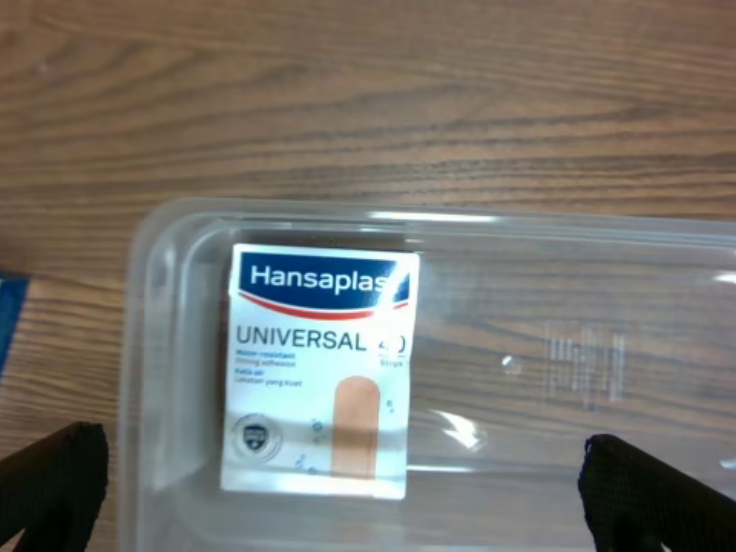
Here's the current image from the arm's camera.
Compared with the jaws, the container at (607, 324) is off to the right.
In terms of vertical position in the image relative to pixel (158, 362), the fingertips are further down.
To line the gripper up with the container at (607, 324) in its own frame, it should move 14 cm to the right and 6 cm down.
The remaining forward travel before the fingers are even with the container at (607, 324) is 15 cm.
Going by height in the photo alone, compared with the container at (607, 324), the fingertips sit lower.
